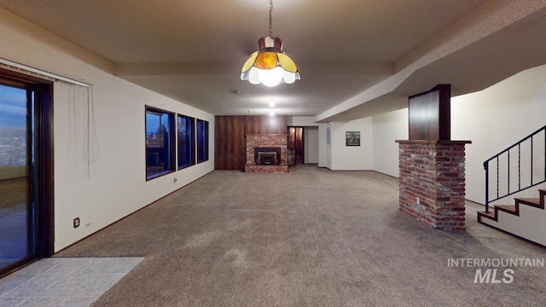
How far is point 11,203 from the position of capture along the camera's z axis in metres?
2.21

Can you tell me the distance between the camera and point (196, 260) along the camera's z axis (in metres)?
2.37

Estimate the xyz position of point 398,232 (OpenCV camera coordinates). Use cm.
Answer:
(176, 110, 307)

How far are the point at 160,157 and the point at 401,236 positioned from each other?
16.6 feet

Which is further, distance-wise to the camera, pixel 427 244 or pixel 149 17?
pixel 427 244

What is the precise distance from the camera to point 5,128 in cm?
213

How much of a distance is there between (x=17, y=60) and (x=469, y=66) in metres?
4.71

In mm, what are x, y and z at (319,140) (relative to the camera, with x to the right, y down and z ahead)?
(2155, -613, 10172)

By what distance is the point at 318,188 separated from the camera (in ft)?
19.0

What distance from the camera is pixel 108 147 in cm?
331

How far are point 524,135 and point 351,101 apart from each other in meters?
2.99

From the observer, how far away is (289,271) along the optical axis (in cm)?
216

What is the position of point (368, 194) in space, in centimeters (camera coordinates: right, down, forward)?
(228, 97, 526)

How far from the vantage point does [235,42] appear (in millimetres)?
2545

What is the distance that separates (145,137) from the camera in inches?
170

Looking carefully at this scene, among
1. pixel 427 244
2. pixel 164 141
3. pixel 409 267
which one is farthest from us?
pixel 164 141

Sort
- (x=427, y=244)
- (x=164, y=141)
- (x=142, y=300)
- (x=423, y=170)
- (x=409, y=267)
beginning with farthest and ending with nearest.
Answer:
1. (x=164, y=141)
2. (x=423, y=170)
3. (x=427, y=244)
4. (x=409, y=267)
5. (x=142, y=300)

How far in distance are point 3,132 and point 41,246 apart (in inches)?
51.0

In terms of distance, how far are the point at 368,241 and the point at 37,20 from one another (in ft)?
14.1

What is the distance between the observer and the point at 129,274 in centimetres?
214

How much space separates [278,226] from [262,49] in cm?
248

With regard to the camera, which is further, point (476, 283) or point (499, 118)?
point (499, 118)

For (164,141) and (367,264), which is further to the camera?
(164,141)
